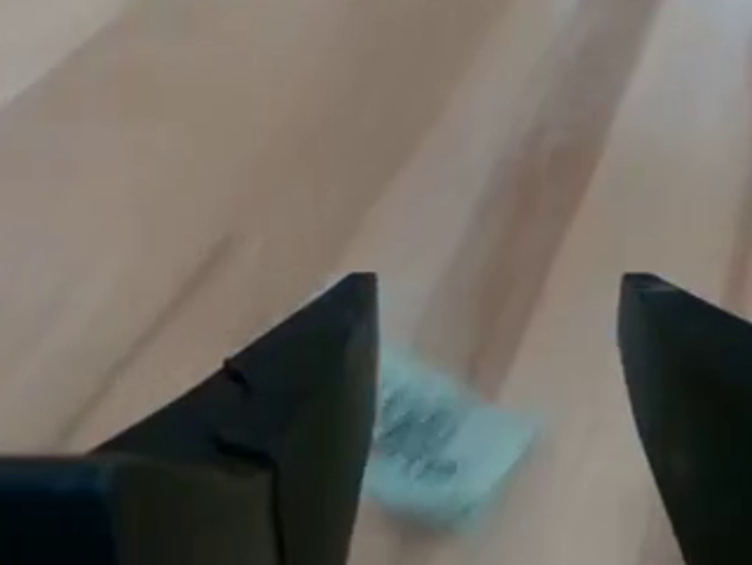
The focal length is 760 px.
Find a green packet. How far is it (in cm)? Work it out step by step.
Pixel: (453, 441)
Edges: (394, 510), (462, 387)
Size in the image = √((462 − 394)² + (510 − 387)²) = 141 px
True size ≈ 2.8 cm
Distance from the camera = focal length × true size / size in the image = 760 × 2.8 / 141 = 15.1 cm
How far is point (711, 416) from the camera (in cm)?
7.9
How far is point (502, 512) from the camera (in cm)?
14.7
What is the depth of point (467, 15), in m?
0.24
